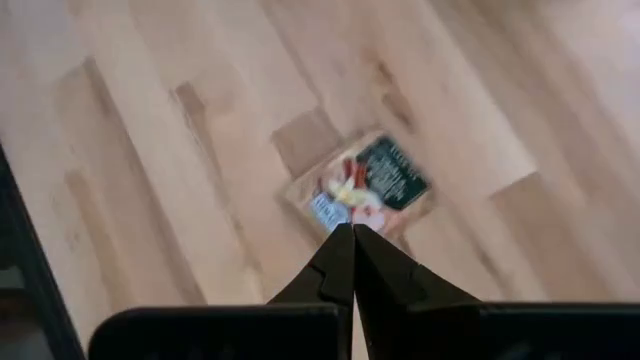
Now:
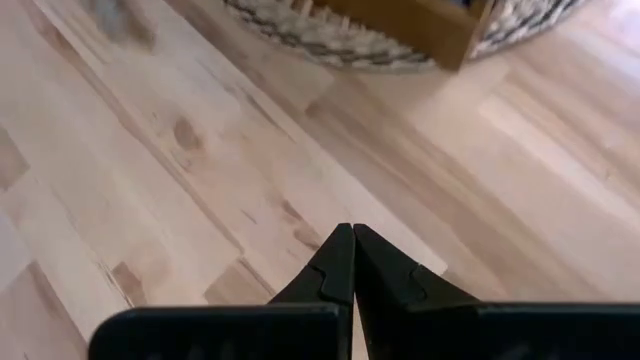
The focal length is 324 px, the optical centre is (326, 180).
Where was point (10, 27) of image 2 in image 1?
out of view
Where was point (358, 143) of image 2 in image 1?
[479, 22]
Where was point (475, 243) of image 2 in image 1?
[571, 155]
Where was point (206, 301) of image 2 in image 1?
[272, 142]
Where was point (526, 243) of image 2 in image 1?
[625, 168]
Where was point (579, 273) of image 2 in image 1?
out of view
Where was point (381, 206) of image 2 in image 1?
[485, 93]
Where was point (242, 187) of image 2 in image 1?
[338, 35]
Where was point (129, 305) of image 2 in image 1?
[187, 126]
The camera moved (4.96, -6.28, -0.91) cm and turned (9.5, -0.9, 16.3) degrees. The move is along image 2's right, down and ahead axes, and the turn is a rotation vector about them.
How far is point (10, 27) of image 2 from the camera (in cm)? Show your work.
In image 1: out of view, so can't triangulate
Estimated depth ≈ 31.1 cm
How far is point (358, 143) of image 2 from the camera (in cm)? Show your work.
In image 1: (479, 22)
Lens distortion: small
Without the rotation = (479, 22) rotated by (-9.5, 0.9, -16.3) degrees = (434, 49)
Parallax in y = 49 − 143 = -94 px
Pixels from centre = 49 − 180 = -131 px
Depth = (focal length × move down − pixels from centre × move ahead) ÷ parallax = (324 × (-6.28) − (-131) × (-0.91)) ÷ (-94) = (-2034.72 − 119.21) ÷ (-94) = -2153.93 ÷ (-94) = 22.9 cm
